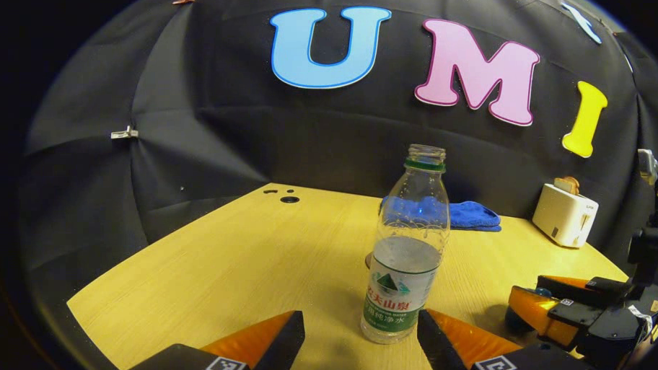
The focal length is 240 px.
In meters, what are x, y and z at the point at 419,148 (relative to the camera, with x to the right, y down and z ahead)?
(0.064, -0.031, 0.155)

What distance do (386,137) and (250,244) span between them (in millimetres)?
423

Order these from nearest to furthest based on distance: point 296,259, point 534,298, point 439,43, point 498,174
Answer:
point 534,298 < point 296,259 < point 439,43 < point 498,174

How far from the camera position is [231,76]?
1.854 ft

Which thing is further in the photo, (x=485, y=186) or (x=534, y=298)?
(x=485, y=186)

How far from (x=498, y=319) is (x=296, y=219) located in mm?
433

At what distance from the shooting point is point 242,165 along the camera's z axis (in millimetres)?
677

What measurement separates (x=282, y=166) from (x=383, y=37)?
1.608 feet

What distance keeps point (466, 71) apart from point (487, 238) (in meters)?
0.47

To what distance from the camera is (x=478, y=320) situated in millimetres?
204

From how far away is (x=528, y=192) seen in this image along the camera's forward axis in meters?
0.51

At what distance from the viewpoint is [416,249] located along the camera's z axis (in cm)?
15.2

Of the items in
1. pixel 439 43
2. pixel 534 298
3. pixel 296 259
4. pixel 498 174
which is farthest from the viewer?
pixel 498 174

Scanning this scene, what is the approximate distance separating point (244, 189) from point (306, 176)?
0.21 m

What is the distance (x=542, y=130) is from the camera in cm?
42.6

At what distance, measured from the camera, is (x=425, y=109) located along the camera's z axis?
509mm

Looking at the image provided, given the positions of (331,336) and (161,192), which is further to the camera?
(161,192)

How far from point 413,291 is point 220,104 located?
0.71 m

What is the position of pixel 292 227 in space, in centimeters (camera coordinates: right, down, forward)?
(-7.4, 9.6, 45.2)

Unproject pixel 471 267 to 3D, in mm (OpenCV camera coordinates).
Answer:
(250, 161, 326)

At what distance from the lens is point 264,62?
1.757 ft

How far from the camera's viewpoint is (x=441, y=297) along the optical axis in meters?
0.26

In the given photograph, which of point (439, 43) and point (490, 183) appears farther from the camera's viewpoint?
point (490, 183)
